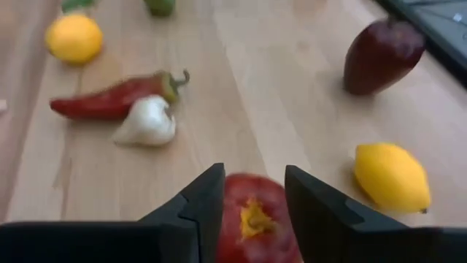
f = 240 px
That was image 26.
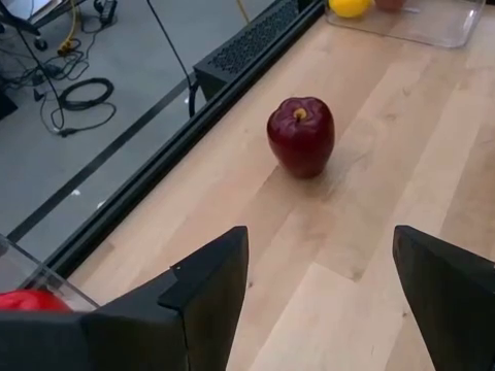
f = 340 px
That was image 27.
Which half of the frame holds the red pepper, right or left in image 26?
Left.

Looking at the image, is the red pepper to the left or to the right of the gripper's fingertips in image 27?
Left.

